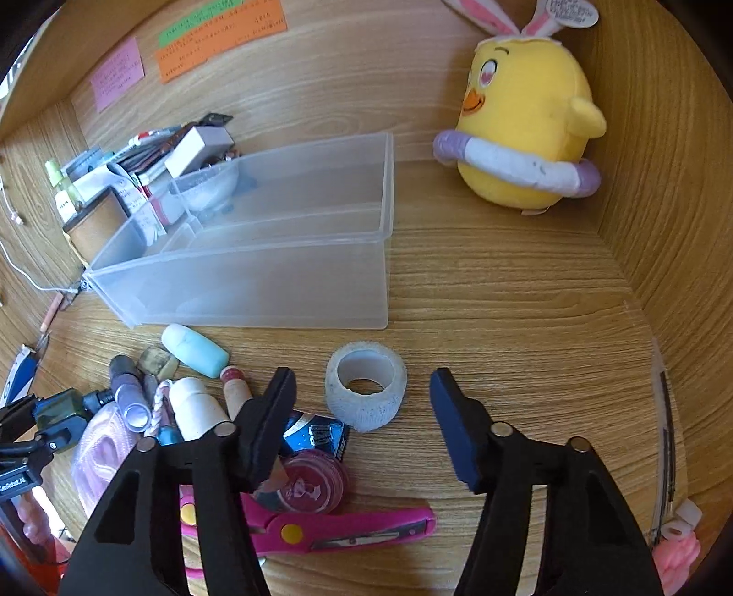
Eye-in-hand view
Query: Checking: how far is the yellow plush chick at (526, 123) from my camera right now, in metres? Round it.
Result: Around 0.15 m
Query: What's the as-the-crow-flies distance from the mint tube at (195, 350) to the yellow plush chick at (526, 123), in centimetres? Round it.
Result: Around 28 cm
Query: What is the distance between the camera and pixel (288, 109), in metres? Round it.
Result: Around 0.29 m
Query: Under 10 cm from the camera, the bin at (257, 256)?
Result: Nope
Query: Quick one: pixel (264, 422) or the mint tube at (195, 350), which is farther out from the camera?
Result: The mint tube at (195, 350)
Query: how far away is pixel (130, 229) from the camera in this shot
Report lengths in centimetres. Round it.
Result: Around 20 cm
